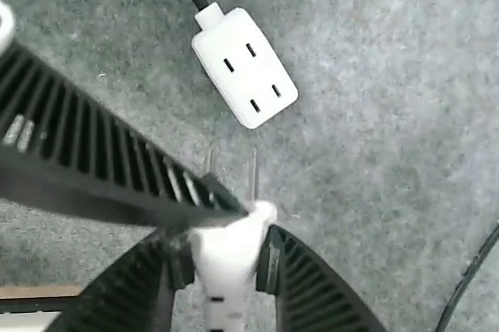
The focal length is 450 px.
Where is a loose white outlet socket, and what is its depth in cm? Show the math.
Position in the image: (248, 67)
Edge pixels: (205, 8), (275, 114)
Apparent span = √((275 - 205)² + (114 - 8)²) = 127 px
Real span ≈ 6.1 cm
Distance = focal length · real span / apparent span = 450 · 6.1 / 127 = 21.6 cm
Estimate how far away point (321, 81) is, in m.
0.244
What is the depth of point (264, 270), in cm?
12.0
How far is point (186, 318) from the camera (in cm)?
25.6
